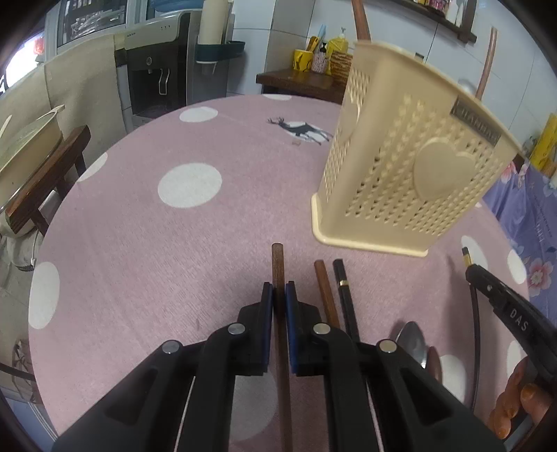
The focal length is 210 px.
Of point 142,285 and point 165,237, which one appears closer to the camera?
point 142,285

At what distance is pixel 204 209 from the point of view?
0.610 feet

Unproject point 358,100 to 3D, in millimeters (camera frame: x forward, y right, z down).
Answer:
(103, 47, -80)

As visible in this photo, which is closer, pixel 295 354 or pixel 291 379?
pixel 295 354

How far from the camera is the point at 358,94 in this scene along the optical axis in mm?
101

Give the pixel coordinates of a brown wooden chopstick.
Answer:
[277, 264]

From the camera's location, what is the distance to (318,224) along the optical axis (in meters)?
0.18

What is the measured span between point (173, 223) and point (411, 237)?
0.21 m

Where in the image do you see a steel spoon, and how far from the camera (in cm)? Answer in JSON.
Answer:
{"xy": [412, 339], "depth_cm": 11.7}

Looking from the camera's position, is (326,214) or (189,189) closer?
(326,214)

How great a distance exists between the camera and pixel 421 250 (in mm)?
185

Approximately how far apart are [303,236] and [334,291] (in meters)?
0.06

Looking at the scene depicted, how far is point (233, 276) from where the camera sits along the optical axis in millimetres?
152

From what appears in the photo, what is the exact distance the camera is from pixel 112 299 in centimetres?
12.0

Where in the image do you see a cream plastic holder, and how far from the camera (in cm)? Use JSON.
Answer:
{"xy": [410, 156], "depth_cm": 10.4}

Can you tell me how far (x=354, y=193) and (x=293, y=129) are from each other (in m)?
0.23

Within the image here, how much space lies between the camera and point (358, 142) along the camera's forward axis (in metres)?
0.11

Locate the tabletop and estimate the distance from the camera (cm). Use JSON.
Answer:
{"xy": [139, 243], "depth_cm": 15.3}

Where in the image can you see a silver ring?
(344, 283)

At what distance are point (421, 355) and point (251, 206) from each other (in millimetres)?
193

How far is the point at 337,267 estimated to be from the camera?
0.16 m

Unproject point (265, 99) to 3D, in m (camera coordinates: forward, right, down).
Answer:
(0.394, -0.030, -0.290)
